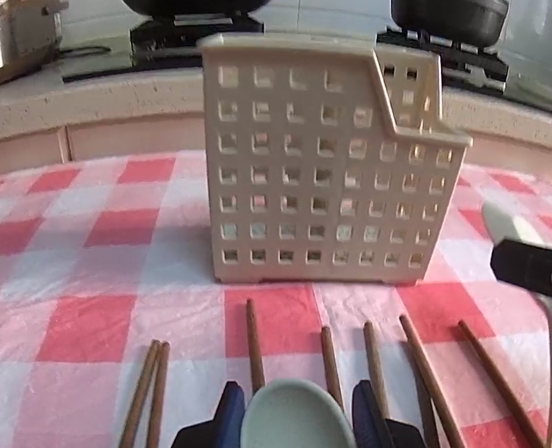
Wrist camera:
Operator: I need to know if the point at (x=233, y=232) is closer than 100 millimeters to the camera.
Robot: No
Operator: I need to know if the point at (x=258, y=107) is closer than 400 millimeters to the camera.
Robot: Yes
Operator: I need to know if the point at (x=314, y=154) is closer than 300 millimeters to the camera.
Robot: Yes
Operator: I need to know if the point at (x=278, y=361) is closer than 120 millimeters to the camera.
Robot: No
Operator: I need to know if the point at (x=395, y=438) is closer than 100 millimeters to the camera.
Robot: Yes
